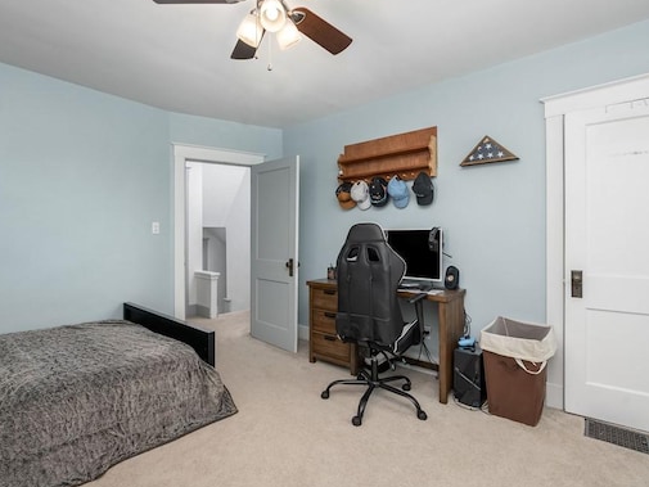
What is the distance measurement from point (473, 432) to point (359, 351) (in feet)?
3.62

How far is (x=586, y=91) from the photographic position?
239cm

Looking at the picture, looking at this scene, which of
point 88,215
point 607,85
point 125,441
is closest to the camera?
point 125,441

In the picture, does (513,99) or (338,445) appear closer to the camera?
(338,445)

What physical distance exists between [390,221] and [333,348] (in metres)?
1.27

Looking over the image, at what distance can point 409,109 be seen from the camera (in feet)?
10.7

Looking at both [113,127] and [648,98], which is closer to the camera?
[648,98]

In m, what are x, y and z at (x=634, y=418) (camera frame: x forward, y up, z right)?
(2.31, -1.05, 1.86)

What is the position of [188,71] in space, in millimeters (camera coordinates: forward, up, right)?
(2682, 1314, -1043)

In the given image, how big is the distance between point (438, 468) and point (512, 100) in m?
2.47

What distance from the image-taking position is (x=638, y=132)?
226 cm

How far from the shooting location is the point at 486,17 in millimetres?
2106

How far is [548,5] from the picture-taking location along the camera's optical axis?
2.02m

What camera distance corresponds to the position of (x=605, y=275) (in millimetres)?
2381

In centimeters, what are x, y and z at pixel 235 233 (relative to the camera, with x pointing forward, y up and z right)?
(600, 18, -150)

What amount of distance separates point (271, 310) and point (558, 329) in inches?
101

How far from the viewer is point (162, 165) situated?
3519 millimetres

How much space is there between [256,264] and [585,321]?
9.84 feet

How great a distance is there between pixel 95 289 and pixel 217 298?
8.26 ft

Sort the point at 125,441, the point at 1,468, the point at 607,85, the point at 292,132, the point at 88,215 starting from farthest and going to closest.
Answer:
the point at 292,132 > the point at 88,215 > the point at 607,85 > the point at 125,441 > the point at 1,468

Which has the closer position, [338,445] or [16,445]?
[16,445]

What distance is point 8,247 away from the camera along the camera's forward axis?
8.49ft

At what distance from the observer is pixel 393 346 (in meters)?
2.40
